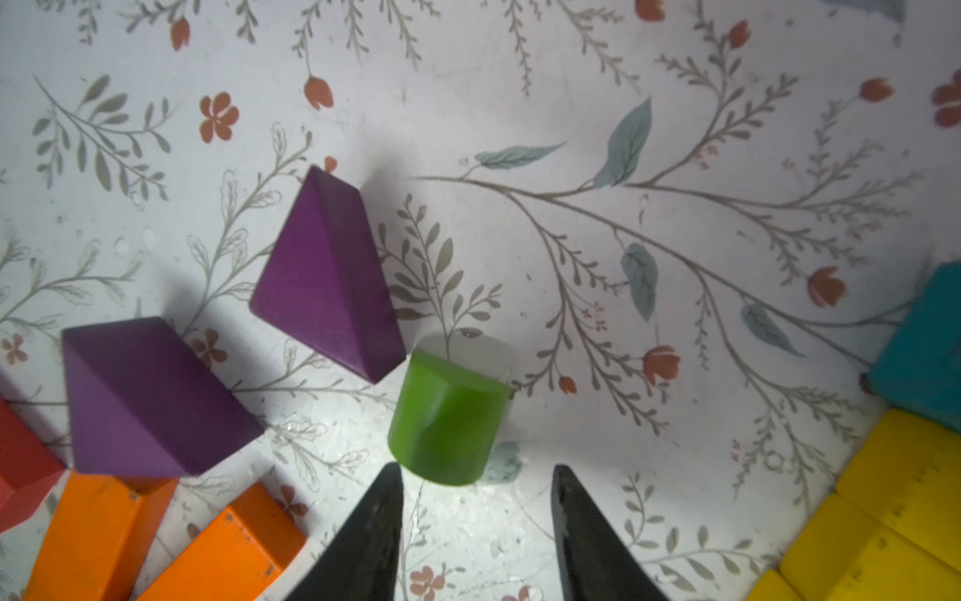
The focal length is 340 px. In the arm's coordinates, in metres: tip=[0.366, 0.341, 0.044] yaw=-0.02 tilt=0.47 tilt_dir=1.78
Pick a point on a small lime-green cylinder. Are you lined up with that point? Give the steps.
Small lime-green cylinder: at (446, 417)
Going straight down, the gripper lands at: (482, 469)
Offset right in the image ≈ -0.010 m
Offset up in the image ≈ 0.017 m
Image right, in the arm's axes = (cos(yaw), sin(yaw)) = (cos(-0.02), sin(-0.02)) = (1.000, -0.020)
Image up, in the arm's axes = (-sin(yaw), cos(yaw)) = (0.020, 1.000)
Move = offset right × image right + offset up × image up = -0.010 × (1.000, -0.020) + 0.017 × (0.020, 1.000) = (-0.010, 0.017) m
Goal = tip + move = (0.366, 0.341) + (-0.010, 0.017) = (0.356, 0.358) m
Distance to move = √((-0.010)² + 0.017²) = 0.01972 m
Lined up (within 0.02 m)? 0.01972 < 0.02, so yes
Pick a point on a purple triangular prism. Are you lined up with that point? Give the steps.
Purple triangular prism: at (151, 401)
Going straight down, the gripper lands at: (482, 469)
Offset right in the image ≈ -0.104 m
Offset up in the image ≈ 0.018 m
Image right, in the arm's axes = (cos(yaw), sin(yaw)) = (cos(-0.02), sin(-0.02)) = (1.000, -0.020)
Image up, in the arm's axes = (-sin(yaw), cos(yaw)) = (0.020, 1.000)
Move = offset right × image right + offset up × image up = -0.104 × (1.000, -0.020) + 0.018 × (0.020, 1.000) = (-0.104, 0.020) m
Goal = tip + move = (0.366, 0.341) + (-0.104, 0.020) = (0.262, 0.361) m
Distance to move = √((-0.104)² + 0.020²) = 0.106 m
Lined up (within 0.02 m)? 0.106 ≥ 0.02, so no
